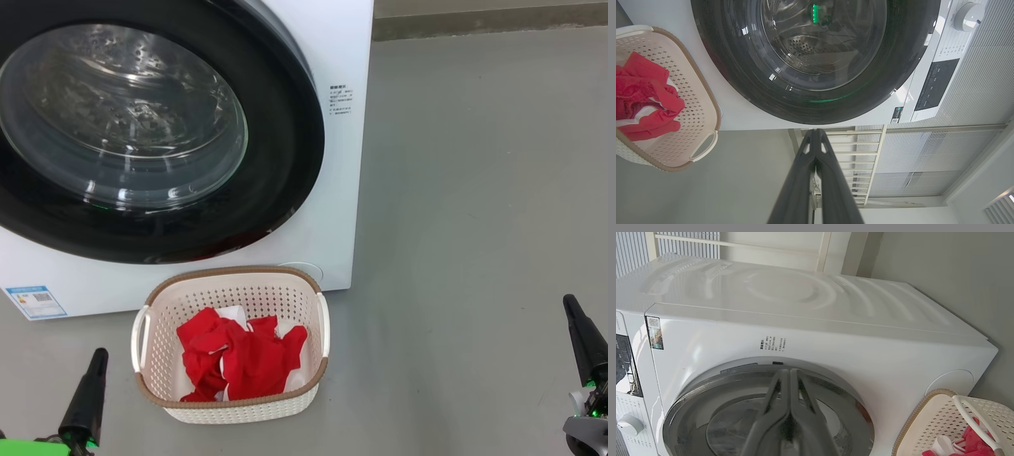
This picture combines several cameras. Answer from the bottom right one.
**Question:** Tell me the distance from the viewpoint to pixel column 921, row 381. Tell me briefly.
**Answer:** Measured from the camera, pixel column 921, row 381 is 0.529 meters away.

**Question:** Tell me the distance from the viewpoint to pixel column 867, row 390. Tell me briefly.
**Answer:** Measured from the camera, pixel column 867, row 390 is 0.514 meters away.

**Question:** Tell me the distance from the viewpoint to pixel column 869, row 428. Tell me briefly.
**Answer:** Measured from the camera, pixel column 869, row 428 is 0.523 meters away.

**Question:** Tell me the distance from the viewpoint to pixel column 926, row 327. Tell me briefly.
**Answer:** Measured from the camera, pixel column 926, row 327 is 0.570 meters away.

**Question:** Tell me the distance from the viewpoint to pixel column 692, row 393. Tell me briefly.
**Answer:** Measured from the camera, pixel column 692, row 393 is 0.423 meters away.

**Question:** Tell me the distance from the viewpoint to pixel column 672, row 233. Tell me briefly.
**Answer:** Measured from the camera, pixel column 672, row 233 is 1.150 meters away.

